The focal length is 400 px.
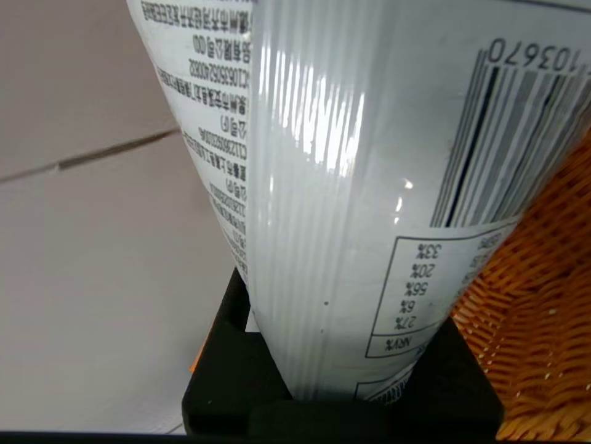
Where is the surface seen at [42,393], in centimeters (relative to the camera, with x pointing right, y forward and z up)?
(-25.9, 39.6, -17.5)

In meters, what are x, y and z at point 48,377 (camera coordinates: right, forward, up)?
(-0.246, 0.386, -0.154)

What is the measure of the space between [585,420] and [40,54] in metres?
0.307

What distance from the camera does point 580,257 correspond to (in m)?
0.210

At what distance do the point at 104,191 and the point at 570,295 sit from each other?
11.67 inches

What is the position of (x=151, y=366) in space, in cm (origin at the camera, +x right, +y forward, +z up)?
(-17.0, 46.0, -16.9)

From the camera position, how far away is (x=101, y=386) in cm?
43.6

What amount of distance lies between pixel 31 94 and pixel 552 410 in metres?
0.305

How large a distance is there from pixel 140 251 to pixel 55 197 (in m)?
0.088

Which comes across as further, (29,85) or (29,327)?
(29,327)

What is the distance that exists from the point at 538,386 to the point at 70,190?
29.8 cm

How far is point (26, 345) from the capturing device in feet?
1.136

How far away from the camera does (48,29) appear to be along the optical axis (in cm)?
21.3

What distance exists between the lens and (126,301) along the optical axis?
373mm

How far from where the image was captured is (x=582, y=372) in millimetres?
160

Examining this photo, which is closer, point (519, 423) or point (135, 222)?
point (519, 423)

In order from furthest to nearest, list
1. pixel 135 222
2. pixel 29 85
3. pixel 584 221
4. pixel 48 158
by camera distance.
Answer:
1. pixel 135 222
2. pixel 48 158
3. pixel 29 85
4. pixel 584 221

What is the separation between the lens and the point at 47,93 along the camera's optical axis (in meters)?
0.232

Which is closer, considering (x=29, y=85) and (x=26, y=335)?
(x=29, y=85)

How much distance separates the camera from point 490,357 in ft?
0.702

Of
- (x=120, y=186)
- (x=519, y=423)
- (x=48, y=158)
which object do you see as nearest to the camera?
(x=519, y=423)

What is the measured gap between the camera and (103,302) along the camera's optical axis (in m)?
0.360

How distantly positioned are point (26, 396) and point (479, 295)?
42.8 centimetres
